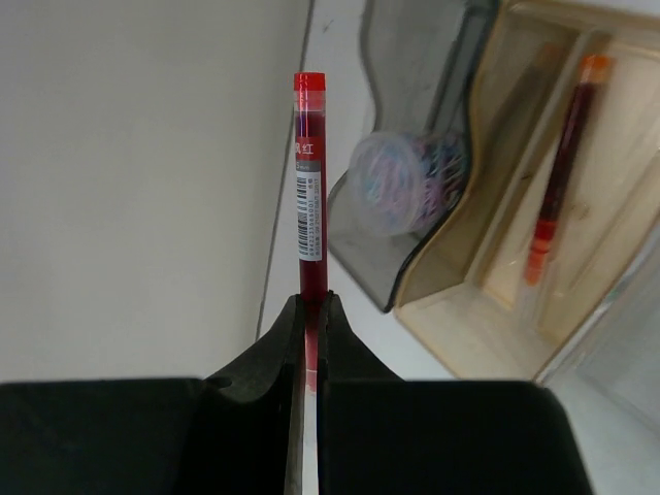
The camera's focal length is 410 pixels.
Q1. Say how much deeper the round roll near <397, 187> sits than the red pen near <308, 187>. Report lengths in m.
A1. 0.102 m

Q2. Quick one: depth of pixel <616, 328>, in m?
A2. 0.194 m

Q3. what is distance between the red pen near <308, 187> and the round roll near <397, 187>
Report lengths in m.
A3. 0.112 m

